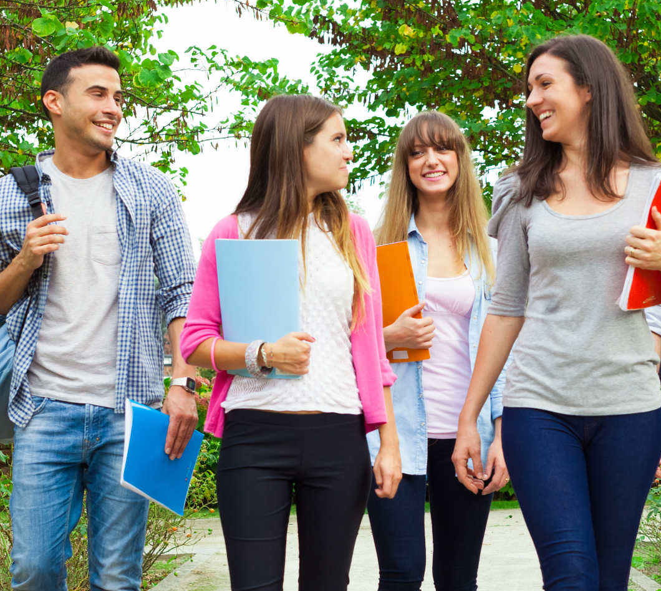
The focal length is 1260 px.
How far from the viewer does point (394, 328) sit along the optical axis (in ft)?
13.9

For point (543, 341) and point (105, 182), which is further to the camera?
point (105, 182)

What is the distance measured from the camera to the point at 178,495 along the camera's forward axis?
4.13 m

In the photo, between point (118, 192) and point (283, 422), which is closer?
point (283, 422)

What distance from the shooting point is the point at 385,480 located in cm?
378

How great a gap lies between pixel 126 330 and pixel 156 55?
17.6ft

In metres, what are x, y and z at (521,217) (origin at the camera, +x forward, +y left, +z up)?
(3.87, -0.58, 0.24)

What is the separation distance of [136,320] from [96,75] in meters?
0.85

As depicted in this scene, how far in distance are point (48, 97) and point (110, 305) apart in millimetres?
756

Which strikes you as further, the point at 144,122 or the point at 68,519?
the point at 144,122

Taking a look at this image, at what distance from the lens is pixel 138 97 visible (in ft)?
35.6

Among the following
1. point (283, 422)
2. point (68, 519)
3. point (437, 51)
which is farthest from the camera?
point (437, 51)

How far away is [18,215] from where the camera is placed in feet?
14.2

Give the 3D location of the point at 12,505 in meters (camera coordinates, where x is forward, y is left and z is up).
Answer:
(4.19, 1.03, -0.69)

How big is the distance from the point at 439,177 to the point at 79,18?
217 inches

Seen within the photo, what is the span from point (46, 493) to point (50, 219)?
35.0 inches

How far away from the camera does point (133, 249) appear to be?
172 inches

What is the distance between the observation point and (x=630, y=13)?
14.7 m

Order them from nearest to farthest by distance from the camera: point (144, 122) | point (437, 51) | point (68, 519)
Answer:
point (68, 519) < point (144, 122) < point (437, 51)

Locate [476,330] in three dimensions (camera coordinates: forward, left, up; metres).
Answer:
(4.41, -0.51, -0.12)

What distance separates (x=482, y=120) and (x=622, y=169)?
1335 centimetres

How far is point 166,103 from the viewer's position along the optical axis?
11.3m

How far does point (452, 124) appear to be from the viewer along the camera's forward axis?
15.0 ft
